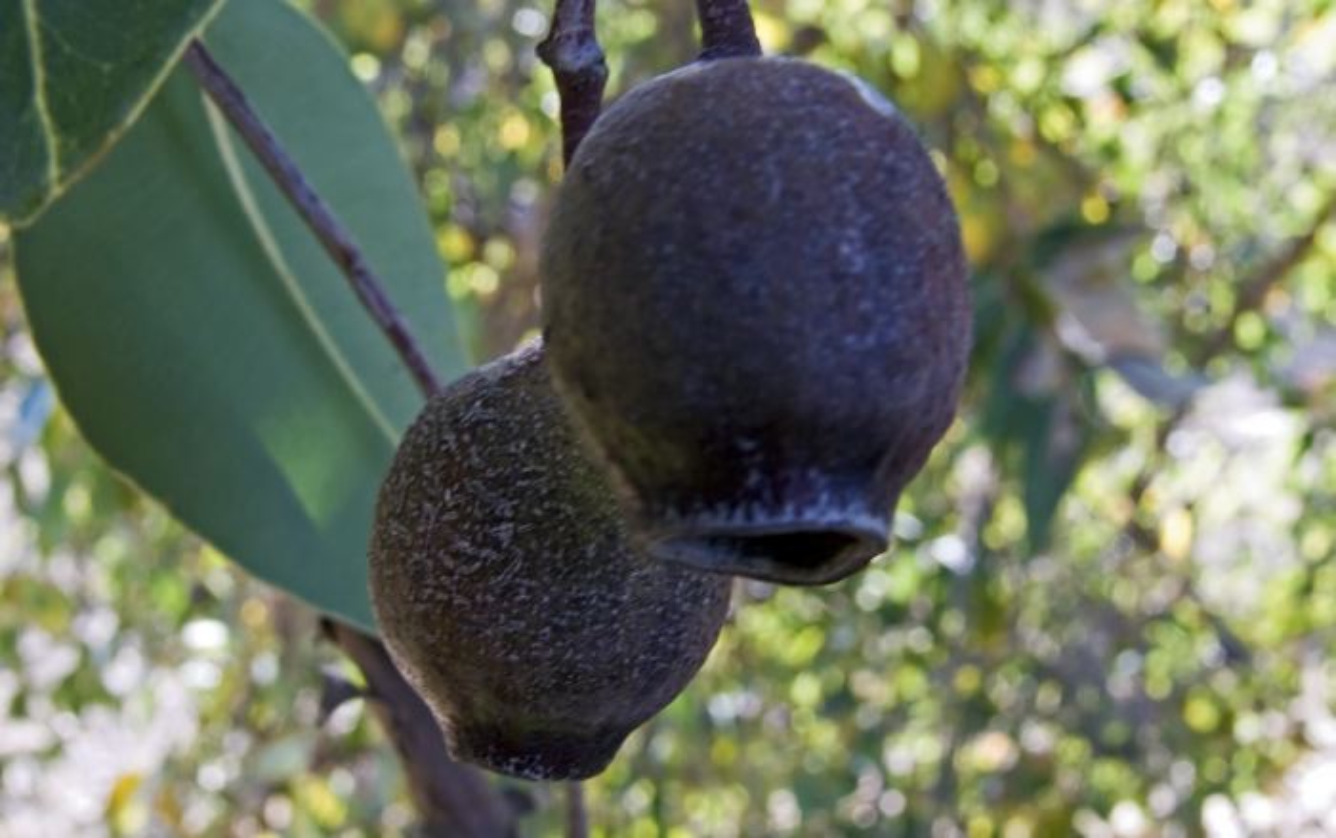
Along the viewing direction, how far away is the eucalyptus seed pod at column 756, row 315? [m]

0.180 meters

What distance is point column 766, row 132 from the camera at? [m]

0.187 meters

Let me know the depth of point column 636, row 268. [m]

0.184 meters

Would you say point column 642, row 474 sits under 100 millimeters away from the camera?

no

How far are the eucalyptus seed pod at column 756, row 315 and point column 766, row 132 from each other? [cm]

1.4 centimeters

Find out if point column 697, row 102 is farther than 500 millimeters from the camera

no

